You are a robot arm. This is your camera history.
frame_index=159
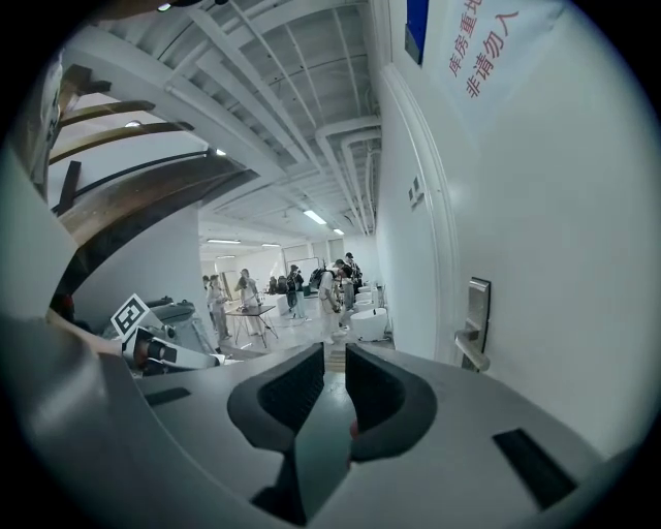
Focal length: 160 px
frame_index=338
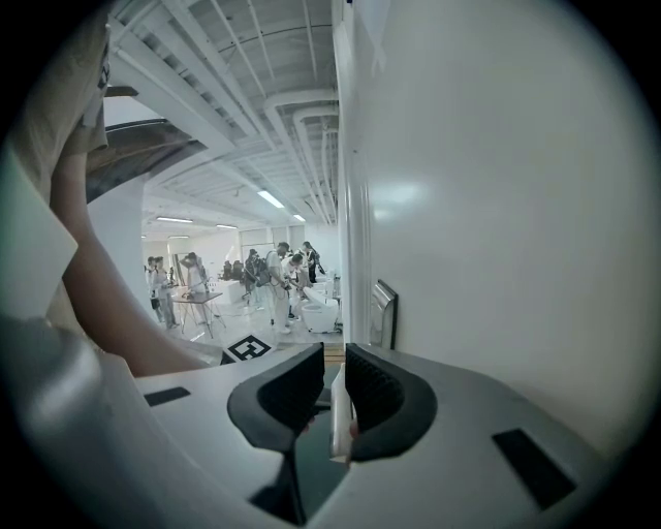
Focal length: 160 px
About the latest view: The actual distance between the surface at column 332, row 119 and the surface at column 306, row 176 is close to 3.7 feet.
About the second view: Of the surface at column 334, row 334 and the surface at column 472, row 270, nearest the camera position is the surface at column 472, row 270.
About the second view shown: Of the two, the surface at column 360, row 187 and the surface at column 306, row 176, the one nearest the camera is the surface at column 360, row 187.
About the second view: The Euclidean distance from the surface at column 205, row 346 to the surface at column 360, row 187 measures 10.7 feet.
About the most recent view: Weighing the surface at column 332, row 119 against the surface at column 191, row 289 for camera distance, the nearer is the surface at column 332, row 119.
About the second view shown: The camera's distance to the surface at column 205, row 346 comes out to 6.7 feet.
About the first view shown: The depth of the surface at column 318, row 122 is 3.2 feet.
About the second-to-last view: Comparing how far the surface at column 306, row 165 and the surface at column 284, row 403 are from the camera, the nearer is the surface at column 284, row 403.
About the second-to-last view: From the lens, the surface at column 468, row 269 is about 1.1 feet away.
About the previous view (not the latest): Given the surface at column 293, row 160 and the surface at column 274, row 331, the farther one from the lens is the surface at column 274, row 331.
